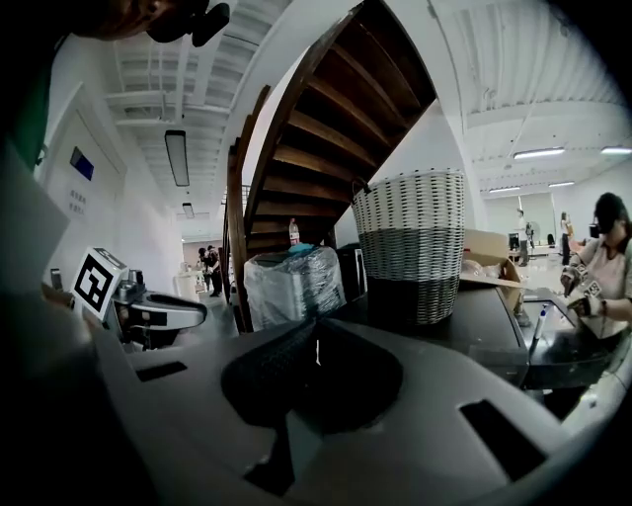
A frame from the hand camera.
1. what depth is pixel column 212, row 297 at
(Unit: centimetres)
Along the camera's viewing axis, pixel column 212, row 297 is 371.2 cm out.
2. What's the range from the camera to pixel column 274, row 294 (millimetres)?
Measured from the camera, pixel column 274, row 294 is 869 mm away.
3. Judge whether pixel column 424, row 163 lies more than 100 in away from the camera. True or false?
false
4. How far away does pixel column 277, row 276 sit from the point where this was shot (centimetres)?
Pixel column 277, row 276 appears at a camera distance of 83.8 cm.
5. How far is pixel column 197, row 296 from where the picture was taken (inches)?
In camera coordinates, pixel column 197, row 296 has a depth of 131.2 in.
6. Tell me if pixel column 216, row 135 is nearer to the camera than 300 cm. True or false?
true
